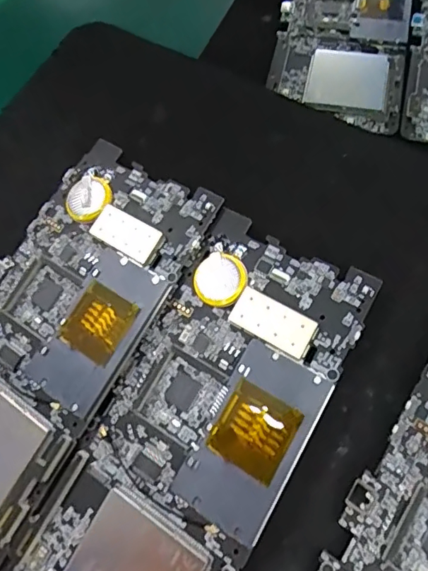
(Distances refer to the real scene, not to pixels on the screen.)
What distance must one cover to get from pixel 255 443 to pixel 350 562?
0.147 ft

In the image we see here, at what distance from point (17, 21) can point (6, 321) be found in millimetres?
244

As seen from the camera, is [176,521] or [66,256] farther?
[66,256]

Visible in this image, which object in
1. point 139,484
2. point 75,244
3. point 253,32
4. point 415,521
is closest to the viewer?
point 415,521

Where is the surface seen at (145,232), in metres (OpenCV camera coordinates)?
(-0.027, -0.021, 0.200)

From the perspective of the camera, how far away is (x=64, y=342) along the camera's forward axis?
0.196 meters

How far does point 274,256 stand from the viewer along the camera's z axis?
7.43 inches

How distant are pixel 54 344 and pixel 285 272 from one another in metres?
0.091

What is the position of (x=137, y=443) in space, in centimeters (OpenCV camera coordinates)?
(-2.7, 5.5, 18.6)

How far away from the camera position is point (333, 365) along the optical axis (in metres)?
0.174

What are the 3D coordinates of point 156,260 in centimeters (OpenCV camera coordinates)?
(-2.2, -1.0, 19.7)

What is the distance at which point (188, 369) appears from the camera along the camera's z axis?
0.616 ft

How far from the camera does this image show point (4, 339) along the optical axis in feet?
0.680

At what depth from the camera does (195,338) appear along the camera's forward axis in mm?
189

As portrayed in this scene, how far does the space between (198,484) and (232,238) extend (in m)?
0.087

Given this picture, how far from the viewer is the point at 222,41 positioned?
10.81 inches

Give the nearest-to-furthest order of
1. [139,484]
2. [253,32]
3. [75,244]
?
[139,484] → [75,244] → [253,32]

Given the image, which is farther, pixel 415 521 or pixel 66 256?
pixel 66 256

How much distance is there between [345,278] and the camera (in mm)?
179

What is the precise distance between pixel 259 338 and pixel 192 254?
4.2 cm

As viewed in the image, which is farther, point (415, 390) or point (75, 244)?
point (75, 244)

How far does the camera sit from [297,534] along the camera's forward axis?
0.173 metres

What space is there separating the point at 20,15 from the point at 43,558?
1.079 feet
